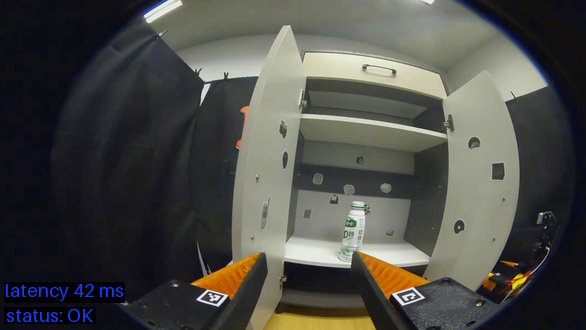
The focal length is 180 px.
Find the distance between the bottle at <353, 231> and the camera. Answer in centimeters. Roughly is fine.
Roughly 40 cm.

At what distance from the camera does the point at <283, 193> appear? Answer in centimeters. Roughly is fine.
I'd say 37 cm.

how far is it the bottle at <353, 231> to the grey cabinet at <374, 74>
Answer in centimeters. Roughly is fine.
57 cm

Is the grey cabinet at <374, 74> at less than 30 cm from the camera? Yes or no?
No.

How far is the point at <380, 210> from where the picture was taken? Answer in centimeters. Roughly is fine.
Approximately 64 cm.

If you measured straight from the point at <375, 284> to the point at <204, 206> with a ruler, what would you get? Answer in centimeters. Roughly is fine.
I'd say 96 cm.

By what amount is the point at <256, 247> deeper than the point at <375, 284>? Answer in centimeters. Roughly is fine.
About 15 cm.

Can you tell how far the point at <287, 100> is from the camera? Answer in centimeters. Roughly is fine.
Maybe 33 cm.

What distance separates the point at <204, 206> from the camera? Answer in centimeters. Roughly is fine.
About 85 cm.

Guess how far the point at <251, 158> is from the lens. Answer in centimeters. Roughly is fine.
Approximately 21 cm.

